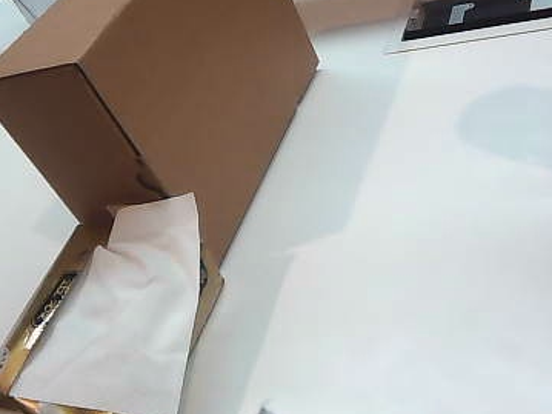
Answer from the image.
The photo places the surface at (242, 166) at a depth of 489 millimetres.
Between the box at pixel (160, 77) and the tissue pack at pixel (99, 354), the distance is 162 millimetres.
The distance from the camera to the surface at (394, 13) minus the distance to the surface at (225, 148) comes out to 157 millimetres.
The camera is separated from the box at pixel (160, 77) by 411 millimetres.
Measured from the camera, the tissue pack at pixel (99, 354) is 369 millimetres away.
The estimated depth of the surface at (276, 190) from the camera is 507 millimetres.
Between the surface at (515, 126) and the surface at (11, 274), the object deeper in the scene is the surface at (11, 274).
